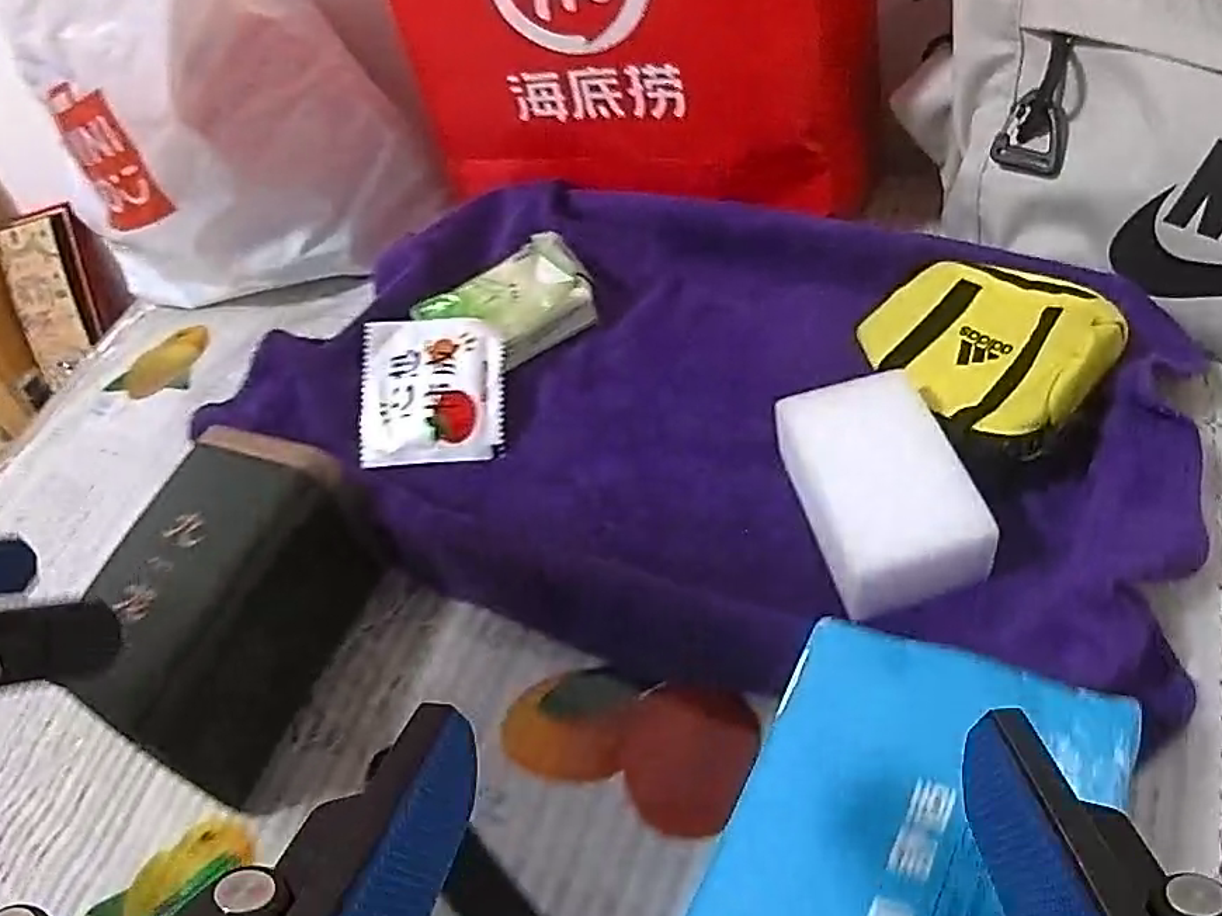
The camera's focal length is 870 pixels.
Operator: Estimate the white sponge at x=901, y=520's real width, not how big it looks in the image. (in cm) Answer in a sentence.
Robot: In reality, the white sponge at x=901, y=520 is 5.2 centimetres wide.
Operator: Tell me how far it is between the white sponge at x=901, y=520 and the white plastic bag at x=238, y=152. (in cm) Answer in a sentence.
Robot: The vector from the white sponge at x=901, y=520 to the white plastic bag at x=238, y=152 has a length of 37.8 centimetres.
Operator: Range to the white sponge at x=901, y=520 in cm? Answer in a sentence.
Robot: Measured from the camera, the white sponge at x=901, y=520 is 26.3 centimetres away.
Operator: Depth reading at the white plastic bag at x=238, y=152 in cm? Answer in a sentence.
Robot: From the viewpoint of this photo, the white plastic bag at x=238, y=152 is 37.6 centimetres away.
